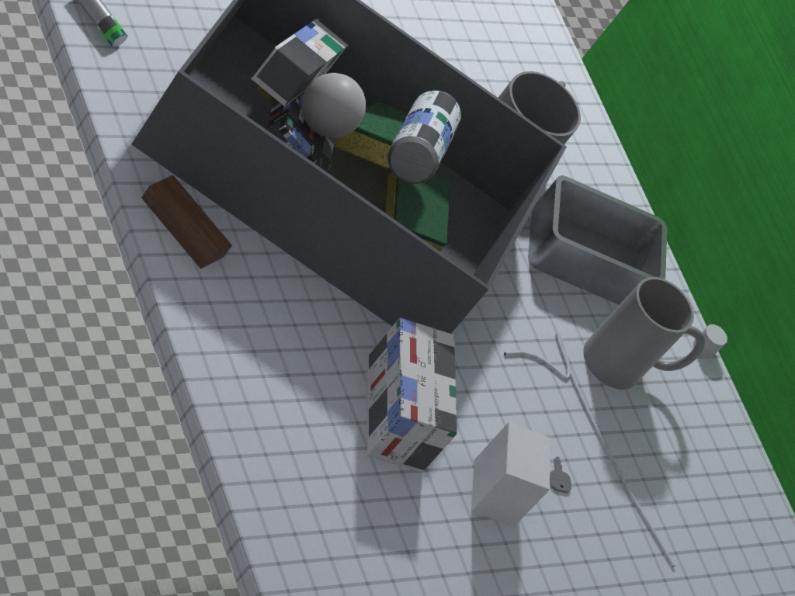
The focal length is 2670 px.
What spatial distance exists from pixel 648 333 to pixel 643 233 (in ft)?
0.737

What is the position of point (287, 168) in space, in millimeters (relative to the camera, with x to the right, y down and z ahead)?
(-111, -131, 2683)

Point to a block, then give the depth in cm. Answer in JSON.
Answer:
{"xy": [512, 474], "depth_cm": 261.8}

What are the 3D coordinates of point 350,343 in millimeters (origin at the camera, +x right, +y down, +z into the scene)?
(-48, 46, 2722)

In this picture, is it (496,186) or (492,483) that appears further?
(496,186)

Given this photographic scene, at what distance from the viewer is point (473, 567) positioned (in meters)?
2.623

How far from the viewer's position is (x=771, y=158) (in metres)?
3.128

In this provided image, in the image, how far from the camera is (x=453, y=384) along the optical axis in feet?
8.694

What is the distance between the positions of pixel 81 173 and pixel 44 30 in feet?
3.334

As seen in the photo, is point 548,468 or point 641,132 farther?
point 641,132

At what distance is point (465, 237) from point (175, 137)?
14.25 inches

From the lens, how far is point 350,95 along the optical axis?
2.734 metres

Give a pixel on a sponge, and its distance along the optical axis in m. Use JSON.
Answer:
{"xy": [421, 207], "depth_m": 2.840}

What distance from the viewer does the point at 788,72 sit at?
3101 millimetres

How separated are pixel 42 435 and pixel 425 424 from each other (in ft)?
3.401

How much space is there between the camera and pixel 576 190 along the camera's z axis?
2.954 meters

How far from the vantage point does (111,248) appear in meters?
3.761

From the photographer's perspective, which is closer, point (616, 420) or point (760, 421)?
point (616, 420)

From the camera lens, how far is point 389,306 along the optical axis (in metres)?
2.749
